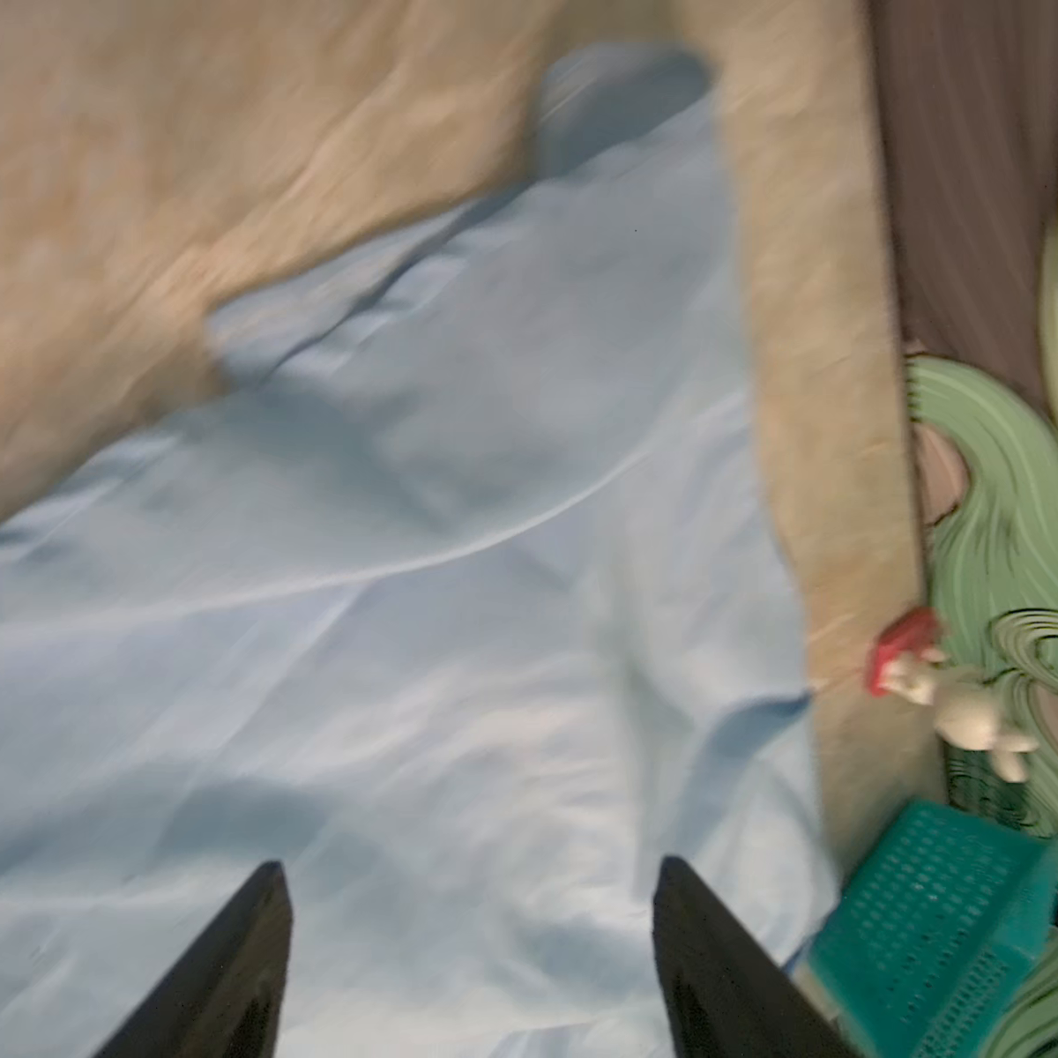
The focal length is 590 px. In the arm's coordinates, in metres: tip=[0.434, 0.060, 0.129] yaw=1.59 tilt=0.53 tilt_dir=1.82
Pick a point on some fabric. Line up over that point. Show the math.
Fabric: pixel (392, 629)
Going straight down, the gripper lands at: (281, 599)
Gap right in the image ≈ 0.037 m
Gap up in the image ≈ -0.021 m
Image right, in the arm's axes = (cos(yaw), sin(yaw)) = (cos(1.59), sin(1.59)) = (-0.019, 1.000)
Image up, in the arm's axes = (-sin(yaw), cos(yaw)) = (-1.000, -0.019)
Move = gap right × image right + gap up × image up = 0.037 × (-0.019, 1.000) + (-0.021) × (-1.000, -0.019) = (0.020, 0.037) m
New position = tip + move = (0.434, 0.060) + (0.020, 0.037) = (0.454, 0.097) m
Length of the move = √(0.020² + 0.037²) = 0.042 m
Lined up before moving (within 0.02 m)? 0.042 ≥ 0.02, so no
